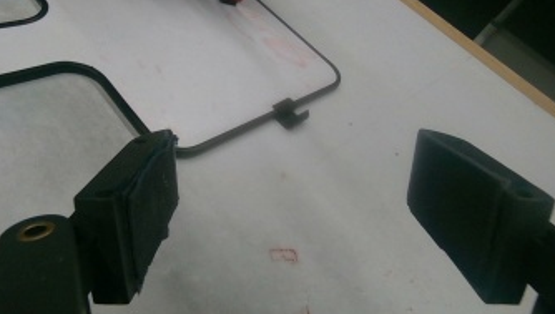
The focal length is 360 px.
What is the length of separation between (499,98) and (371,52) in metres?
0.140

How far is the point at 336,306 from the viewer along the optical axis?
0.167 metres

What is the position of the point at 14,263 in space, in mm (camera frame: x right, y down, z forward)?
(-42, 17, 56)

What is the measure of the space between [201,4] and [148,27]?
5.6cm

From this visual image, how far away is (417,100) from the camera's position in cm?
30.3

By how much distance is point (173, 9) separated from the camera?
9.96 inches

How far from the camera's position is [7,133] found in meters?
0.158

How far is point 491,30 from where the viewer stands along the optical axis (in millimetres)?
1520

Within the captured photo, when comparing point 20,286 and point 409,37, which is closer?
point 20,286

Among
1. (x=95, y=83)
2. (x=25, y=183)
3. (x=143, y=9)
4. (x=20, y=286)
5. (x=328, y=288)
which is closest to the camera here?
(x=20, y=286)

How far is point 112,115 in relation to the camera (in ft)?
0.602

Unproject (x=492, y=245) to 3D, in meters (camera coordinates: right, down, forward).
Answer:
(0.043, 0.018, 0.074)

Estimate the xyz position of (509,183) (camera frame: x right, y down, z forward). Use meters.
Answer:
(0.045, 0.005, 0.072)

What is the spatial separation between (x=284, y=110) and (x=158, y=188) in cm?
15.2

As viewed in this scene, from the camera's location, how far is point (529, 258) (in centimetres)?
7.2

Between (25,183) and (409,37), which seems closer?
(25,183)

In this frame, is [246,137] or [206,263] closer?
[206,263]

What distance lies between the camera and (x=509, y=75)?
17.85 inches

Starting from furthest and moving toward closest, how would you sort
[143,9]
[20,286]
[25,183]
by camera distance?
[143,9]
[25,183]
[20,286]

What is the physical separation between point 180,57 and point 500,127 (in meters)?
0.280

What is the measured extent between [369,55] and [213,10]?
5.55 inches

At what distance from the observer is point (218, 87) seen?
221 millimetres

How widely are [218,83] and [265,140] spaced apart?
4.8 centimetres
